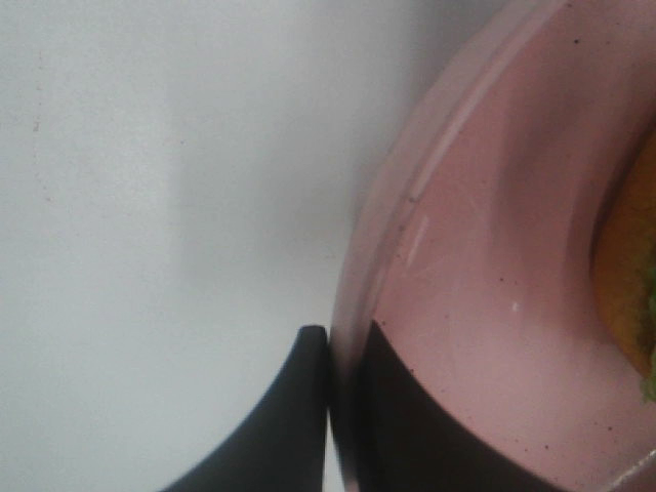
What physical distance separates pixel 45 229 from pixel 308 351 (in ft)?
0.323

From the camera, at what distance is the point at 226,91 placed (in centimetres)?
14.8

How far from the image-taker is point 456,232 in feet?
0.378

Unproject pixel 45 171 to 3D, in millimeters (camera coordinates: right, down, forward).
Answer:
(-82, -16, 149)

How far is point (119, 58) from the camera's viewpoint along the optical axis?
142 mm

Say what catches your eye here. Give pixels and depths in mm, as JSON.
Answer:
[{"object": "round pink plate", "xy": [482, 257], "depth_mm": 120}, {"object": "golden-bunned burger", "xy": [630, 267], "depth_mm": 129}]

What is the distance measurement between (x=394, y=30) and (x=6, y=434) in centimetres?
18.4

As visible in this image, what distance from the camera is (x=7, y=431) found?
0.177 metres

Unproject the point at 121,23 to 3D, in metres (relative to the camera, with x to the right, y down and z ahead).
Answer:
(-0.055, -0.055, 0.139)

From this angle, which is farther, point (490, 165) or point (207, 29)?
point (207, 29)

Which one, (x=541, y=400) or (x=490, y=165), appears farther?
(x=541, y=400)

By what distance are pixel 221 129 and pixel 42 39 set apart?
0.051 meters

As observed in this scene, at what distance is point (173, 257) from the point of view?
0.162m

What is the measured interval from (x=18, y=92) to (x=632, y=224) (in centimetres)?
16.3

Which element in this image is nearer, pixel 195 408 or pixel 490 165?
pixel 490 165

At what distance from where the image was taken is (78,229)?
156mm

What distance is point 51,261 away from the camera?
158 millimetres

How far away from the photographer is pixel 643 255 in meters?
0.127
